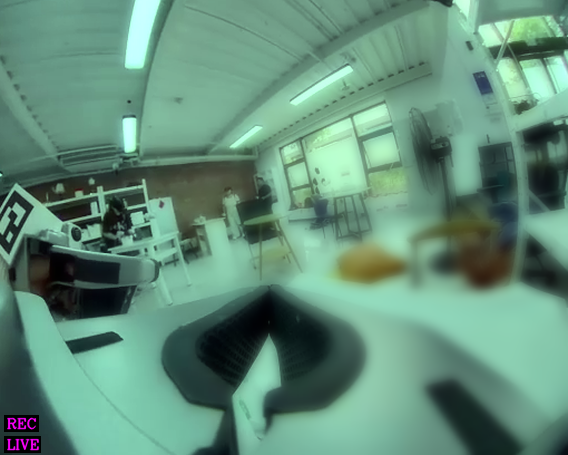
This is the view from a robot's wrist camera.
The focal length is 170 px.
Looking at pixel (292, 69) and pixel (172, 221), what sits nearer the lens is pixel (292, 69).
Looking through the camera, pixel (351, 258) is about 1.27 m away.
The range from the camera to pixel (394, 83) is 2.40 m.
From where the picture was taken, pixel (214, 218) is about 4.80 m away.
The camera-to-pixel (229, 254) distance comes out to 3.38 m.
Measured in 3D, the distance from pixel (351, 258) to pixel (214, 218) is 4.42 m.
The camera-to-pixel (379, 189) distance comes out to 3.76 m.
